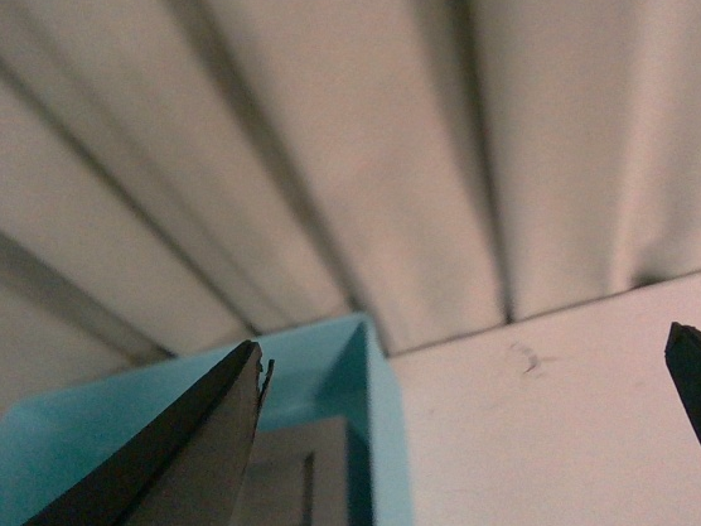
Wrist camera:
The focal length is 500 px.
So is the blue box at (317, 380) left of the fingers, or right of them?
Left.
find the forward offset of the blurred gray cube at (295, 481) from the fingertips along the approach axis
4.9 in.
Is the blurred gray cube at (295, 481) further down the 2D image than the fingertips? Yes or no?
Yes.
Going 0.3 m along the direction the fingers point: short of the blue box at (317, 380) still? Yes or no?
No.
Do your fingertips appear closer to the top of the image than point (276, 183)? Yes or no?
No.
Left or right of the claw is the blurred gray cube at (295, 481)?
Left.
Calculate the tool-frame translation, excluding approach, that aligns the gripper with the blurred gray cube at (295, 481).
Left: 3.1 in and down: 9.2 in.
